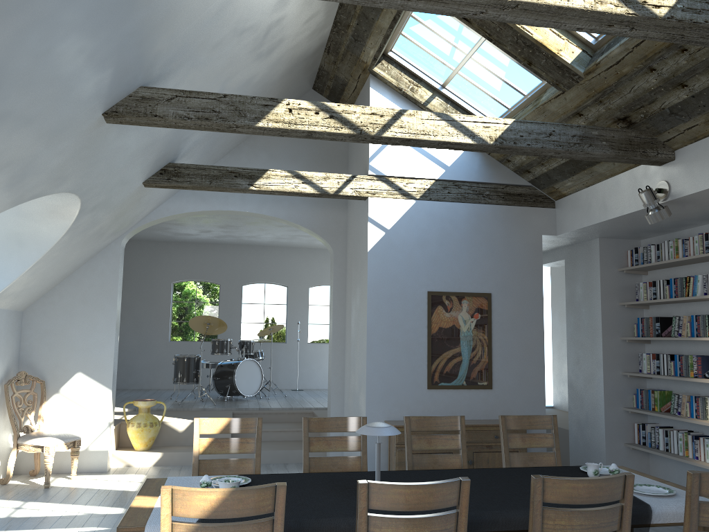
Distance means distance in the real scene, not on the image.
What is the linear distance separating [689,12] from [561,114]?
2.65 metres

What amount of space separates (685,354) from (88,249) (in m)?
6.55

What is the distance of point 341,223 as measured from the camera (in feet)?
25.9

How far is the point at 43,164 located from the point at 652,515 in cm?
436

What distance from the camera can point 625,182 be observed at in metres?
5.83

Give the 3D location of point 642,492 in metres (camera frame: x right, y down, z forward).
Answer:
(1.56, 1.23, 3.33)

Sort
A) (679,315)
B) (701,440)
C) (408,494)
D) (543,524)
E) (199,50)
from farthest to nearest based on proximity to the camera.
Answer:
(679,315) → (701,440) → (199,50) → (543,524) → (408,494)

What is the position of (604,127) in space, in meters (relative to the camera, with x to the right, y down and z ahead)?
(2.07, -1.14, 5.08)

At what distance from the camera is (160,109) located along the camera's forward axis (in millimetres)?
4390

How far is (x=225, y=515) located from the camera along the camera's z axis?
2.28m

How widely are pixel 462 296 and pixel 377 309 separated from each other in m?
0.97

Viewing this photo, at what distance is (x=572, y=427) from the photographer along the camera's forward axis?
7556 mm

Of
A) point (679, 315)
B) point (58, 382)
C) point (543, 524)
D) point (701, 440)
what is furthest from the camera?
point (58, 382)

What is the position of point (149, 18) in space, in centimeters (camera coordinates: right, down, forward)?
(-124, -149, 370)

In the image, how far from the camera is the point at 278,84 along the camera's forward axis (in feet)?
22.2

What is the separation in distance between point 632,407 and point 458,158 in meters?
3.44

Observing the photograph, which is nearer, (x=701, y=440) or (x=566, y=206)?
(x=701, y=440)

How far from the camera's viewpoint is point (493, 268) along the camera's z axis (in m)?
6.85

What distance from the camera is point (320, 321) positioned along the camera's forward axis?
12982 millimetres

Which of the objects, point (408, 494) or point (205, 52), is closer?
point (408, 494)

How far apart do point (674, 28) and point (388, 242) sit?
3937 millimetres

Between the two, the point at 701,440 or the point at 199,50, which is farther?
the point at 701,440

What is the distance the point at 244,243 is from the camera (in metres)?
12.5
